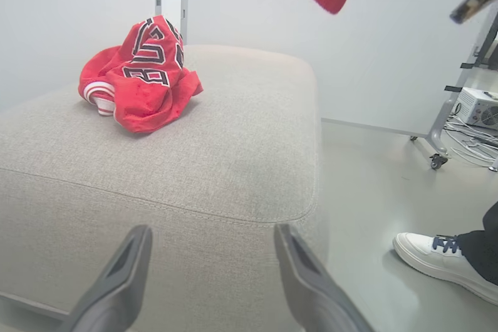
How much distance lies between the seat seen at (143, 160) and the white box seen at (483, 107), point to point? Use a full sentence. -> The estimated distance from the white box seen at (483, 107) to the seat seen at (143, 160) is 1803 mm.
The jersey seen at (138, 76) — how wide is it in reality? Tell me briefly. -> The jersey seen at (138, 76) is roughly 138 mm across.
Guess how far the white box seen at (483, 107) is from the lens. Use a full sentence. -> The white box seen at (483, 107) appears at a camera distance of 1435 mm.
